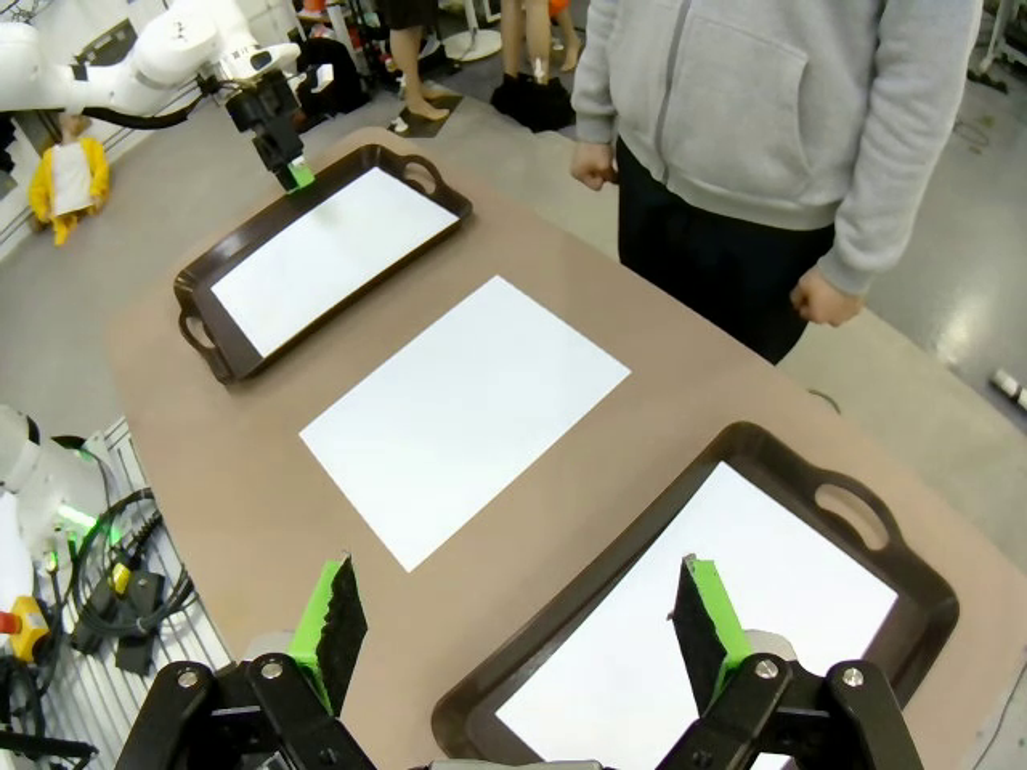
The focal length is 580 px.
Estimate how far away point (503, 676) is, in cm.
43.7
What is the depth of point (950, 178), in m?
1.880
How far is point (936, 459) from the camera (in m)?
1.319
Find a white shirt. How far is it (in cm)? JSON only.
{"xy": [73, 177], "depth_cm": 271.4}
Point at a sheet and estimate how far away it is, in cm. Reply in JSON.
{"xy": [487, 389], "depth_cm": 59.6}
